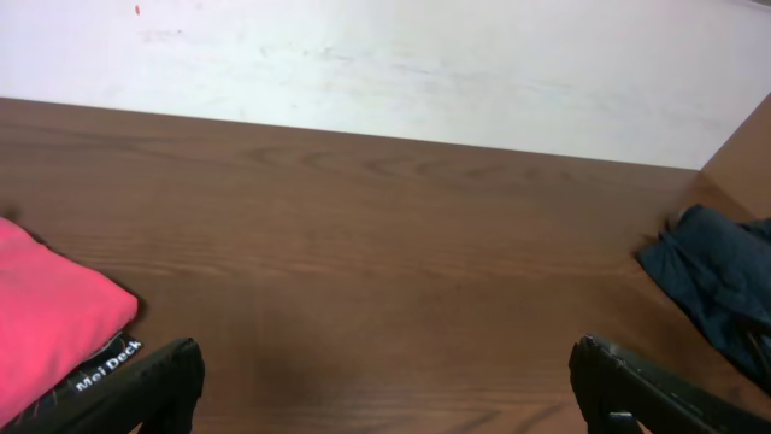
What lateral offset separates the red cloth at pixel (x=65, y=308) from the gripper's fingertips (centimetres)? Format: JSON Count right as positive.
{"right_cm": -28.3}
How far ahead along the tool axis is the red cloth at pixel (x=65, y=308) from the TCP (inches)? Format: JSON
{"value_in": 7.8}
